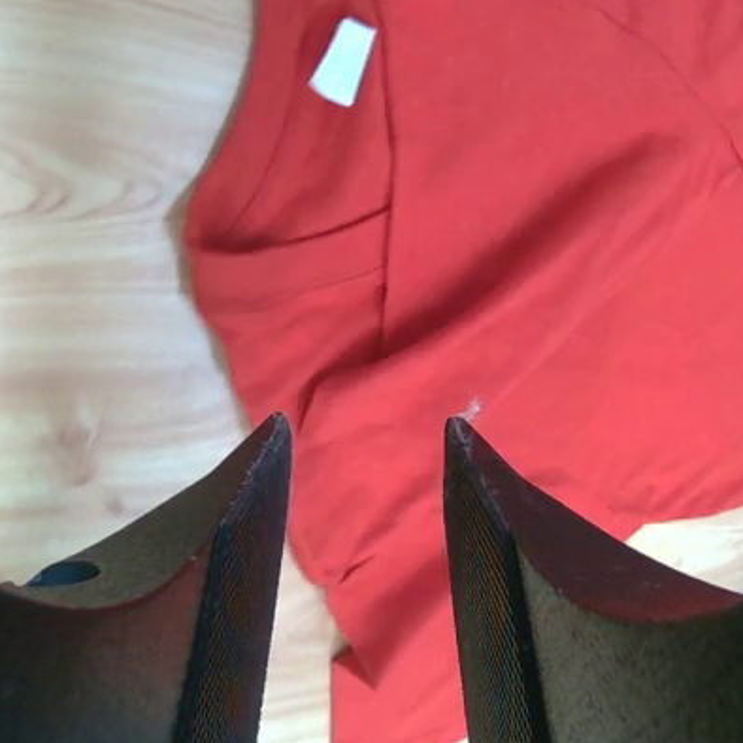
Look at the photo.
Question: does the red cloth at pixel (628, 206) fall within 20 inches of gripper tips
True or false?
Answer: true

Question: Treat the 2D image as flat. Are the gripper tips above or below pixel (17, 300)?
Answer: below

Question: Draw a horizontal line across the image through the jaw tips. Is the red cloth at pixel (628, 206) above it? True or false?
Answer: true

